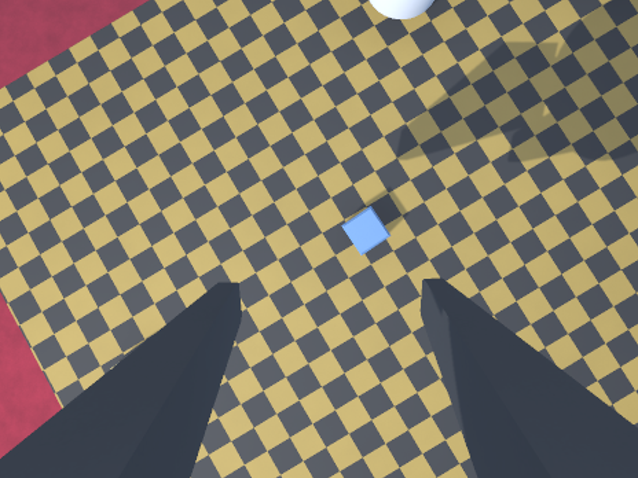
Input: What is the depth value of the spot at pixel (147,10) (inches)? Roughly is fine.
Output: 10
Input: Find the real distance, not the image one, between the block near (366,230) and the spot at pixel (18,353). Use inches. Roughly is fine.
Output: 55
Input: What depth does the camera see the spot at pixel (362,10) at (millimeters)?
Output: 240
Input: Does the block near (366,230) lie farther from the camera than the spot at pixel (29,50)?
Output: no
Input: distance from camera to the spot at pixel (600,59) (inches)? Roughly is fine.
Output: 9
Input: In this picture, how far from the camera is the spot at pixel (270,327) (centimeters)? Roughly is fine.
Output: 26
